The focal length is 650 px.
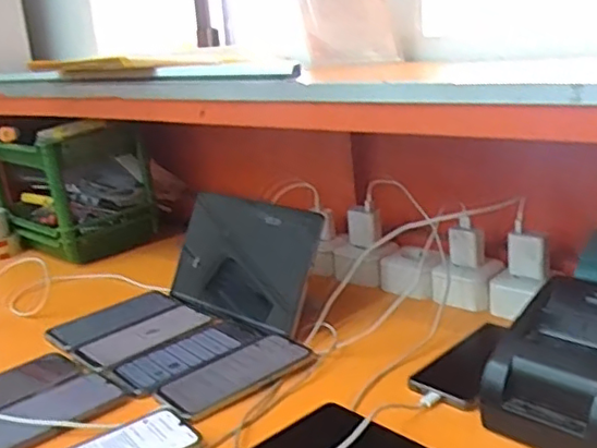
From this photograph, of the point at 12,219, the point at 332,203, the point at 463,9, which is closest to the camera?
the point at 463,9

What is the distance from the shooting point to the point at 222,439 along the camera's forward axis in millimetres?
626

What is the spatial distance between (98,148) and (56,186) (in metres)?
0.125

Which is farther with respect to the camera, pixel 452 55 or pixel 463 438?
pixel 452 55

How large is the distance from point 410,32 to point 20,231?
841 millimetres

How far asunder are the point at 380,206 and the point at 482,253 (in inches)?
6.53

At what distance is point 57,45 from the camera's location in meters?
1.573

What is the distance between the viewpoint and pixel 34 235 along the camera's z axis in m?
1.310

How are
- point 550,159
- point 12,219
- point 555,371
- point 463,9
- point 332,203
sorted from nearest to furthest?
point 555,371
point 550,159
point 463,9
point 332,203
point 12,219

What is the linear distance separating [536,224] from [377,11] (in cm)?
37.2

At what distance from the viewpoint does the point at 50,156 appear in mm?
1089

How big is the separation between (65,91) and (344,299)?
600 millimetres

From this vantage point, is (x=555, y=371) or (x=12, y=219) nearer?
(x=555, y=371)

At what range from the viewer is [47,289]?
38.99 inches

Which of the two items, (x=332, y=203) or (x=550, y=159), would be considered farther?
(x=332, y=203)

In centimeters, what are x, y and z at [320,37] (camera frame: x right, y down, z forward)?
(3.4, -28.5, 99.4)

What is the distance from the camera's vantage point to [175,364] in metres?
0.770

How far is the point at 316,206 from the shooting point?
1040 millimetres

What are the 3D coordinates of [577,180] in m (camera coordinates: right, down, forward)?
(0.373, -0.058, 0.864)

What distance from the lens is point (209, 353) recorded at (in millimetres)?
793

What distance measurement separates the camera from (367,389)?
0.691m

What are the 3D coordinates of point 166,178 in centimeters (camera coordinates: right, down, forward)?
(-25.4, -8.8, 126.0)

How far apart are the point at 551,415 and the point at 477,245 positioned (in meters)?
0.337
